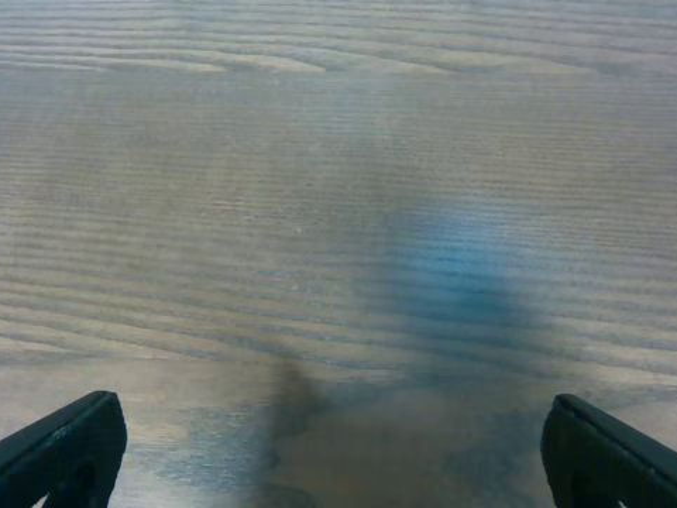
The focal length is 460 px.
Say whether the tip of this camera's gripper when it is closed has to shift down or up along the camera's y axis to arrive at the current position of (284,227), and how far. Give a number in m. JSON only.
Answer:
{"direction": "up", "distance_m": 0.046}

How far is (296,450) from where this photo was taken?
6.76 inches

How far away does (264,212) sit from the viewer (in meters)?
0.226

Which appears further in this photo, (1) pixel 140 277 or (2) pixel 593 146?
(2) pixel 593 146

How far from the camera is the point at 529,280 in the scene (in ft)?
0.669

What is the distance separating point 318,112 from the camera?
25.9 centimetres

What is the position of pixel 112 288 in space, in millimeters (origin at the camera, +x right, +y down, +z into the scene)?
(-104, 16, 208)

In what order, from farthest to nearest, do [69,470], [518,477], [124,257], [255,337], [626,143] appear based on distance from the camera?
[626,143], [124,257], [255,337], [518,477], [69,470]

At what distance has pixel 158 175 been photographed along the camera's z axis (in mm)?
240

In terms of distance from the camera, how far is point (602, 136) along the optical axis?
244 millimetres

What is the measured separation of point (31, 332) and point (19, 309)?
1.5 centimetres

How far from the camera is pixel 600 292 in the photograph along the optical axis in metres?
0.200

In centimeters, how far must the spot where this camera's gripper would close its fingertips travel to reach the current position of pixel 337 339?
9.8

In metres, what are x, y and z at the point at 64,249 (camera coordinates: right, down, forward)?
(-0.134, -0.002, 0.219)

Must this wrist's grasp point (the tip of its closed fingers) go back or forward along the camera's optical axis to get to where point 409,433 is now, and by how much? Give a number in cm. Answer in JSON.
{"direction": "forward", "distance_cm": 7.9}

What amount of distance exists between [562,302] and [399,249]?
0.073 m

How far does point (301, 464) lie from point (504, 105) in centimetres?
21.2

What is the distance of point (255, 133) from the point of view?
0.253 meters

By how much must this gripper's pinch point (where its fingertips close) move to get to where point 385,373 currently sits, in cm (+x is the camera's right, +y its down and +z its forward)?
(2.2, 1.4, 9.0)

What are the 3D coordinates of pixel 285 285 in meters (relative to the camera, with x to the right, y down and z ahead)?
(-0.024, 0.014, 0.206)

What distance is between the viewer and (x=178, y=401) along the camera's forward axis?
0.182m

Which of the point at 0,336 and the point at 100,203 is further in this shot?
the point at 100,203

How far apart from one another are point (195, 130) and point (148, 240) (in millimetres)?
73

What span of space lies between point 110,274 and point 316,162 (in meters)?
0.115

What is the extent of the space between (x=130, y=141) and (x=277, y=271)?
121 millimetres

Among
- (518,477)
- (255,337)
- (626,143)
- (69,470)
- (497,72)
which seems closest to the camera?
(69,470)
